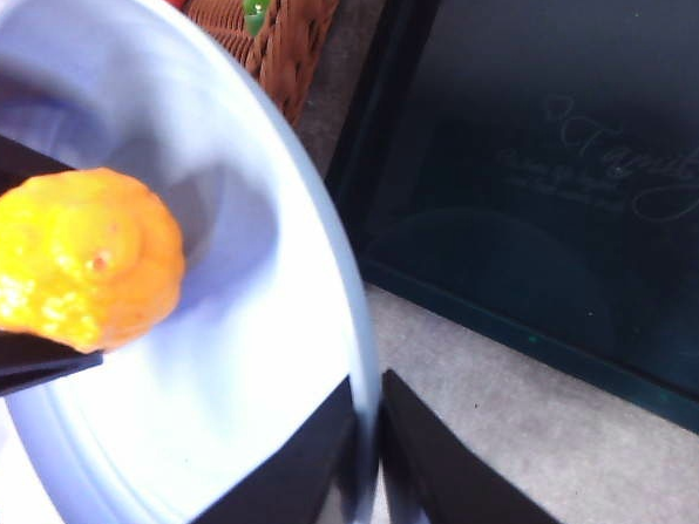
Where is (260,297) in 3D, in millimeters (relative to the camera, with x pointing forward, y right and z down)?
(149, -25, 10)

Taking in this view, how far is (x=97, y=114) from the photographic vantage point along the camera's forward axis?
0.17 metres

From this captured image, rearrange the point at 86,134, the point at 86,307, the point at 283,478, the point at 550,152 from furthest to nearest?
the point at 550,152 → the point at 86,134 → the point at 86,307 → the point at 283,478

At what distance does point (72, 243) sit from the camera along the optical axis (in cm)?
12.4

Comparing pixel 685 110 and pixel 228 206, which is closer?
pixel 228 206

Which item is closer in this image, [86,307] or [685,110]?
[86,307]

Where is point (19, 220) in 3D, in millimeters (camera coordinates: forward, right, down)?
(126, -76, -10)

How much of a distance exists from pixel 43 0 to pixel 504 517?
151mm

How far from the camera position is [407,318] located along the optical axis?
25.0 centimetres

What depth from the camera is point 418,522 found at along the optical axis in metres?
0.08

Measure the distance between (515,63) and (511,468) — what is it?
0.568 feet

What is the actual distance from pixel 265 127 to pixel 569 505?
0.620 feet

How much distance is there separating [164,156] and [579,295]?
0.16 metres

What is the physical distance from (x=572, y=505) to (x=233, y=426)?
0.14m

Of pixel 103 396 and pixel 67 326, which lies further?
pixel 103 396

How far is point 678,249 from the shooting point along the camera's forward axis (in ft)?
0.62

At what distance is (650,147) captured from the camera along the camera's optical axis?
197mm

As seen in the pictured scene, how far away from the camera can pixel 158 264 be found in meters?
0.14

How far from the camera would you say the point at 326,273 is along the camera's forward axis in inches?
3.43

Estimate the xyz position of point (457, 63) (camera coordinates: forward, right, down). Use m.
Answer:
(0.248, 0.051, -0.094)

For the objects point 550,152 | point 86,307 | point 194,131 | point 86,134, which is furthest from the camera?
point 550,152

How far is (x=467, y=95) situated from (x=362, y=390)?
0.19 metres

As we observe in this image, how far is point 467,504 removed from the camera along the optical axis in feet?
0.23
